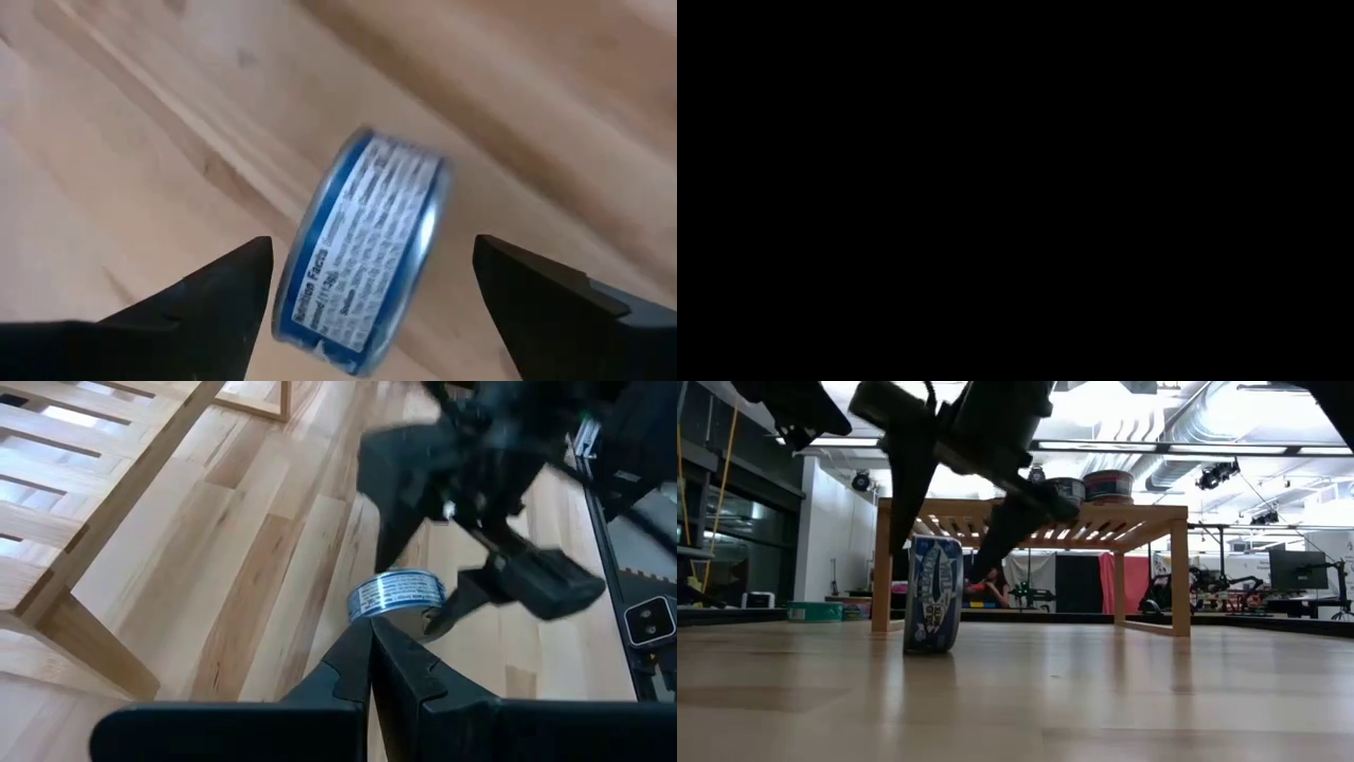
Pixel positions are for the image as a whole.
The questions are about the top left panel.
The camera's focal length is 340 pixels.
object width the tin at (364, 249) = 3.6 centimeters.
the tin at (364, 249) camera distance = 9.4 centimeters.
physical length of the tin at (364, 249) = 7.2 centimeters.
